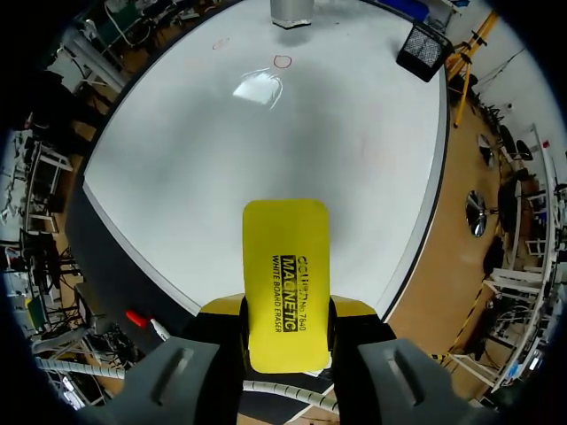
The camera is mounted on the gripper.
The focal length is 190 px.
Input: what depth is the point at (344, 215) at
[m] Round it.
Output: 0.19 meters
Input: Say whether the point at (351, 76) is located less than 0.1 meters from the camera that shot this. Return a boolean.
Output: false
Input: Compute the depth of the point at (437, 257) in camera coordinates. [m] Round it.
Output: 0.19 meters
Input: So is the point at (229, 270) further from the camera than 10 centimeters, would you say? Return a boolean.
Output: true
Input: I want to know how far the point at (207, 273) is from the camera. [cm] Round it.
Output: 19 centimeters
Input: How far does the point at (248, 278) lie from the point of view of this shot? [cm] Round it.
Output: 9 centimeters
